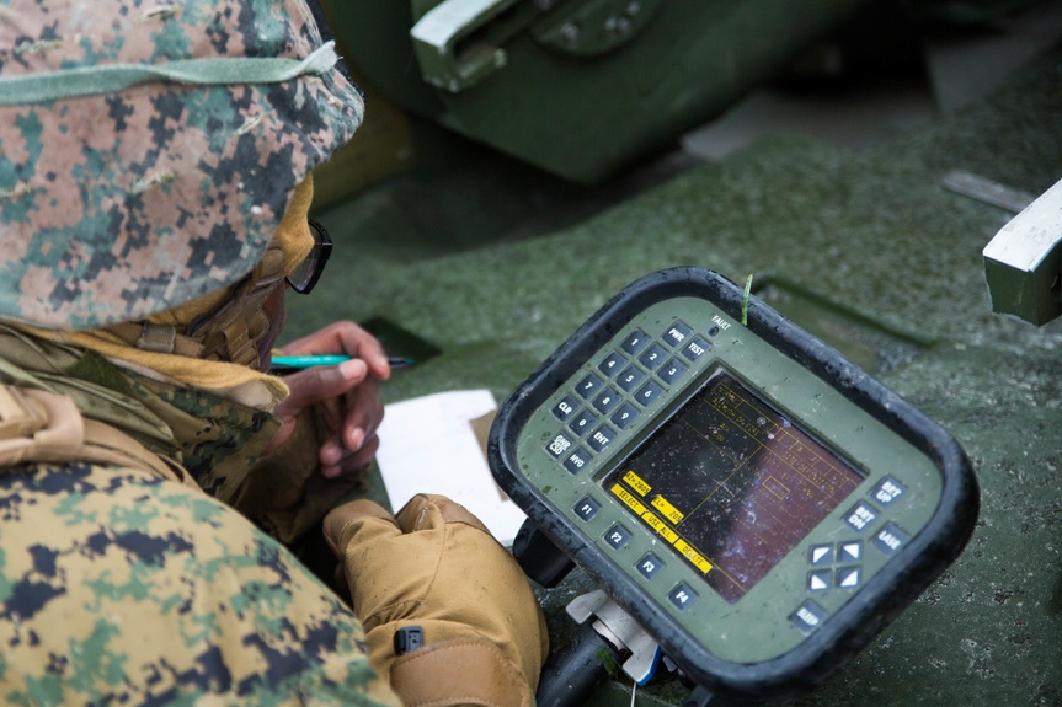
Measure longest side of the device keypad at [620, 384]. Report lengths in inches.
close to 4.6in

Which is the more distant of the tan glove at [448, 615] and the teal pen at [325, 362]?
Looks like the teal pen.

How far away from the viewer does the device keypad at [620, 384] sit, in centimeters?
It's about 114.2cm away.

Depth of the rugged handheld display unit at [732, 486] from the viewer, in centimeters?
Its depth is about 108.6cm.

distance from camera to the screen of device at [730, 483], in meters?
Roughly 1.088m from the viewpoint.

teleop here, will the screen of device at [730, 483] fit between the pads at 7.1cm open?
No

